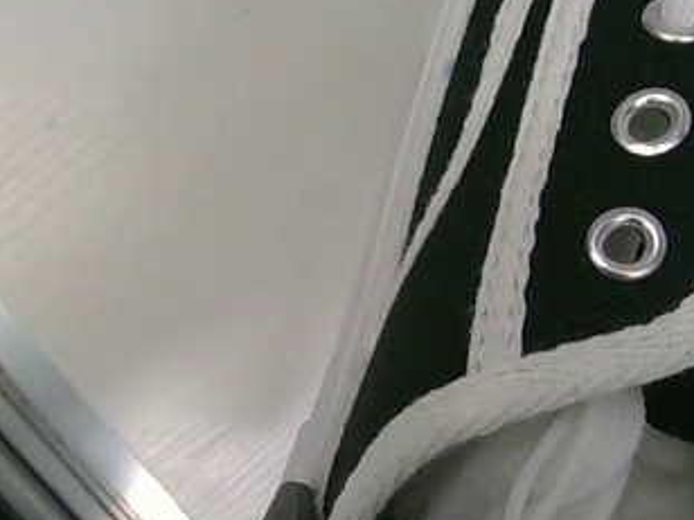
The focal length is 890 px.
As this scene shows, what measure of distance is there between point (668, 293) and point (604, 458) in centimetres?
2.3

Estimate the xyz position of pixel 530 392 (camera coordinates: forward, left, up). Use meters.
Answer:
(0.106, -0.022, -0.016)

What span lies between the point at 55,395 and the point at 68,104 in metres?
0.113

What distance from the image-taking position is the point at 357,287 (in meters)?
0.374

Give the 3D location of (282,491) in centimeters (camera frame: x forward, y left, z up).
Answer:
(13.1, 1.0, -3.5)

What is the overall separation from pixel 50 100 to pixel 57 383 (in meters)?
0.110

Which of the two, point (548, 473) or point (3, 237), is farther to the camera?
point (3, 237)

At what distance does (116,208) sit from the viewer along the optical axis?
35.3 centimetres

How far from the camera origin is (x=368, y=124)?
374 millimetres

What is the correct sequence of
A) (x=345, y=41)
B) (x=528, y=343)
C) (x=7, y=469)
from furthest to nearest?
1. (x=345, y=41)
2. (x=7, y=469)
3. (x=528, y=343)

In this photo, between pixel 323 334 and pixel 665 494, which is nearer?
pixel 665 494

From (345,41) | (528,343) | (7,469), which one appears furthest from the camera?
(345,41)

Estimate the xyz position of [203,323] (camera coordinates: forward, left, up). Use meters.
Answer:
(0.360, 0.058, -0.026)

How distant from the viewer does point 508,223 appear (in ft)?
0.387

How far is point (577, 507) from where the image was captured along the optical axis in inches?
4.60

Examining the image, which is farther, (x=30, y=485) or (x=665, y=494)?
(x=30, y=485)

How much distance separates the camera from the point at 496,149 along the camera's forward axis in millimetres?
122

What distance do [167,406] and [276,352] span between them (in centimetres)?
4.9

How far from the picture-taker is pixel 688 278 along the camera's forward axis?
111 mm

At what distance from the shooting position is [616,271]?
112 mm

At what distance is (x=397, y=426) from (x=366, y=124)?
27.5cm

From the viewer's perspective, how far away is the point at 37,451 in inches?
13.66
